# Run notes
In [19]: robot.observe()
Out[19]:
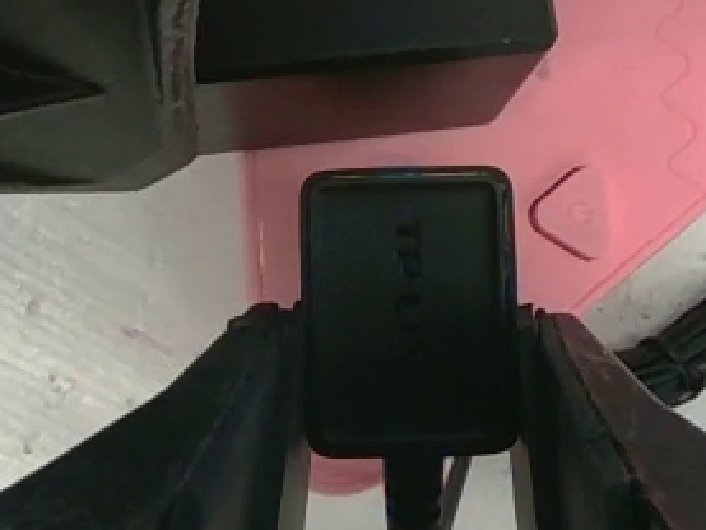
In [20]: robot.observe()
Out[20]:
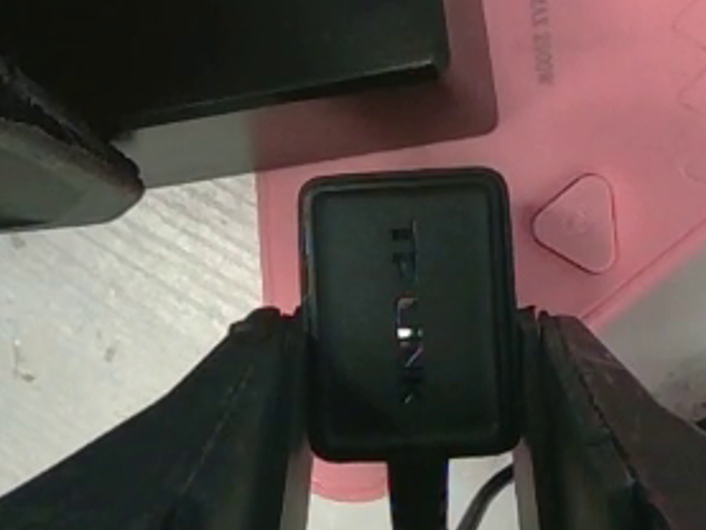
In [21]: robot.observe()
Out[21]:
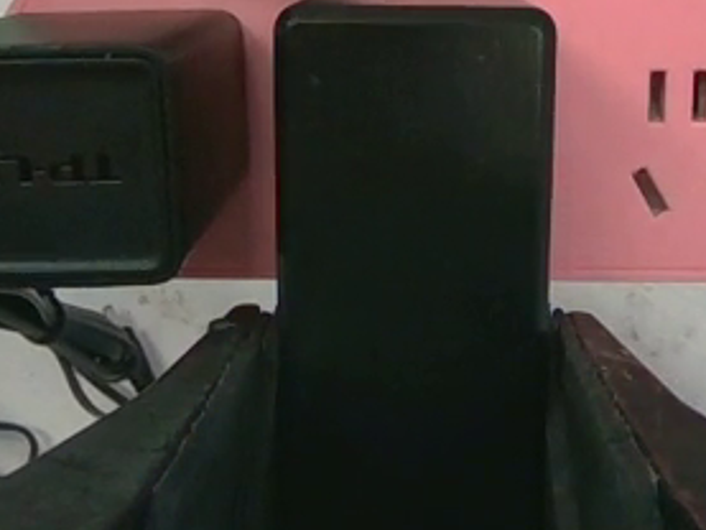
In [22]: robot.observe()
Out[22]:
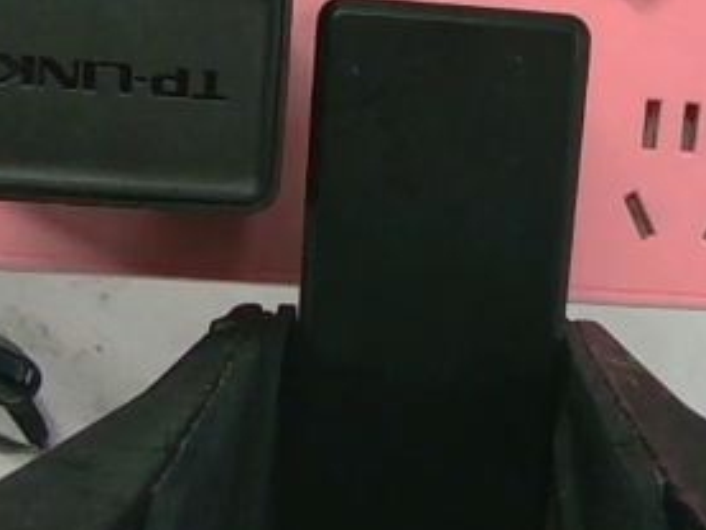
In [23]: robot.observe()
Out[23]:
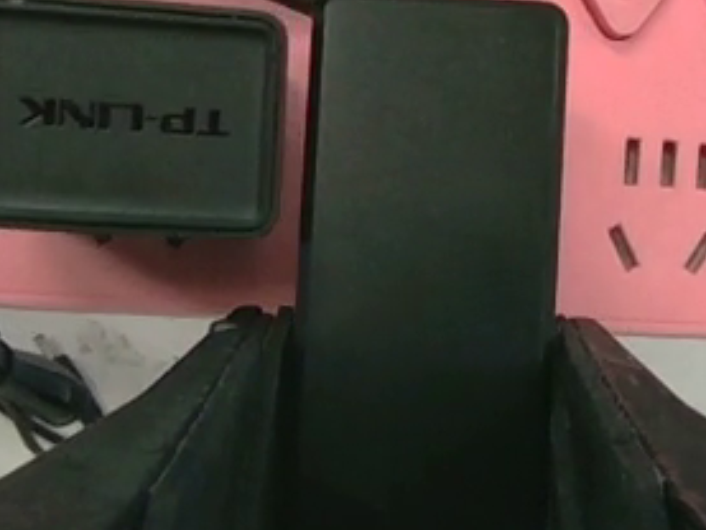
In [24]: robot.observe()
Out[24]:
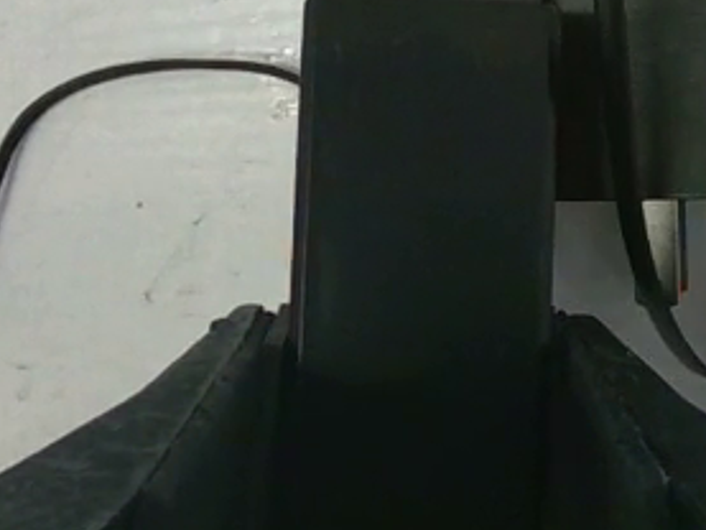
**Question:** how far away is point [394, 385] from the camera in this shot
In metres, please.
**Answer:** 0.127 metres

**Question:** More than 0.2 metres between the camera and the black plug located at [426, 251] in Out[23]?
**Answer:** no

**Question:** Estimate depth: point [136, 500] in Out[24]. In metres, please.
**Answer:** 0.083 metres

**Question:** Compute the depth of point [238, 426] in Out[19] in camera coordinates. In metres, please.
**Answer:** 0.102 metres

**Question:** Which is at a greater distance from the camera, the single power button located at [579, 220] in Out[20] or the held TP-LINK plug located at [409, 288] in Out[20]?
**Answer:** the single power button

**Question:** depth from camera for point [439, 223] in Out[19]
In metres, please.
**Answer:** 0.134 metres

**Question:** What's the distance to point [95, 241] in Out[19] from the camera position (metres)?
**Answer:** 0.230 metres

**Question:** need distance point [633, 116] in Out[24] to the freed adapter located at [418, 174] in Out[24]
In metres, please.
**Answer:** 0.032 metres

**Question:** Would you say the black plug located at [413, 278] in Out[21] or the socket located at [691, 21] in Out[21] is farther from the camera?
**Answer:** the socket

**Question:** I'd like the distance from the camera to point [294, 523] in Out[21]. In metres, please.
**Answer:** 0.125 metres

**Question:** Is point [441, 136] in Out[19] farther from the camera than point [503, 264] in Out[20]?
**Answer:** yes

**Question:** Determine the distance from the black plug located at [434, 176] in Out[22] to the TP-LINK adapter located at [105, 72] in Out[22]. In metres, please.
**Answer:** 0.036 metres

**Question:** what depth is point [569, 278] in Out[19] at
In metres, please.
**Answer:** 0.187 metres

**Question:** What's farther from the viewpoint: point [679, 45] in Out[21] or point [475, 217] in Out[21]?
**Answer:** point [679, 45] in Out[21]

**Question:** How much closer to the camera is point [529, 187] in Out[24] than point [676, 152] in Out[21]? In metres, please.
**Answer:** 0.028 metres

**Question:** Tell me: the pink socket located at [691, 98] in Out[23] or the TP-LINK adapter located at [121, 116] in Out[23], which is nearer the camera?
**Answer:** the TP-LINK adapter

